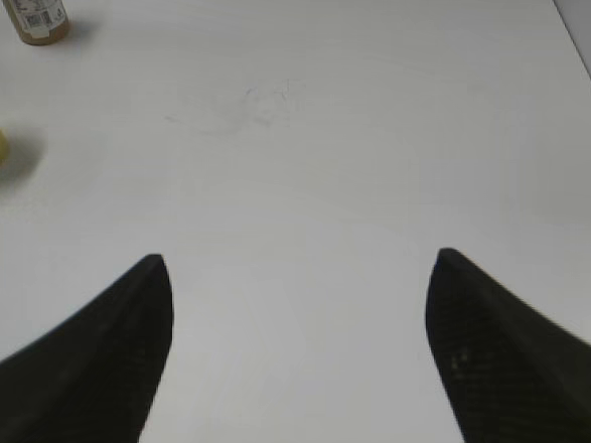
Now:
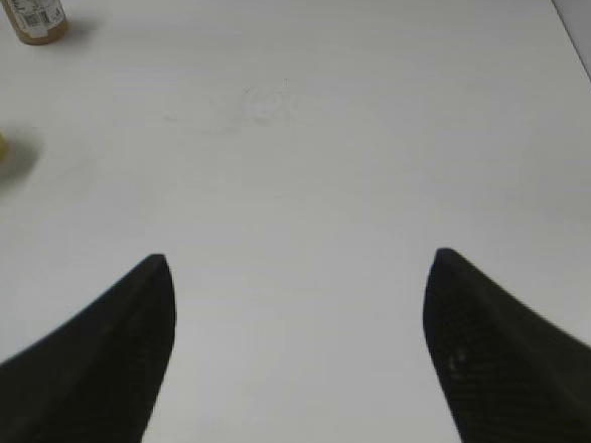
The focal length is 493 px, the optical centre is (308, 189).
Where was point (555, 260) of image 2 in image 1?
[555, 259]
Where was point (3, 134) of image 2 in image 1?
[5, 134]
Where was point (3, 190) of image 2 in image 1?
[5, 190]
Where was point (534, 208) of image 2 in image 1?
[534, 207]
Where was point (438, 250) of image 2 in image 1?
[440, 250]
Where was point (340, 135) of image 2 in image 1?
[341, 134]
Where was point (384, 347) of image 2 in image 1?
[384, 346]
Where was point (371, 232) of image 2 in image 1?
[371, 231]
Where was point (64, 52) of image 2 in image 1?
[66, 53]
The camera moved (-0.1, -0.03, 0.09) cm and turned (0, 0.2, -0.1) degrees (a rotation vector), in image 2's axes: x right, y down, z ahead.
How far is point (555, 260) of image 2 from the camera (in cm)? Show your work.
Same point in image 1: (555, 259)
Lens distortion: small
With the camera's turn undone = (555, 259) rotated by (0, -0.2, 0.1) degrees = (553, 259)
Parallax in x = 553 − 555 = -2 px, too small to triangulate
Depth ≈ 37.1 cm
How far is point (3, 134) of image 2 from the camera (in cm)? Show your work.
Same point in image 1: (5, 134)
Lens distortion: small
With the camera's turn undone = (5, 134) rotated by (0, -0.2, 0.1) degrees = (3, 133)
Parallax in y = 133 − 134 = -1 px, too small to triangulate
Depth ≈ 42.7 cm
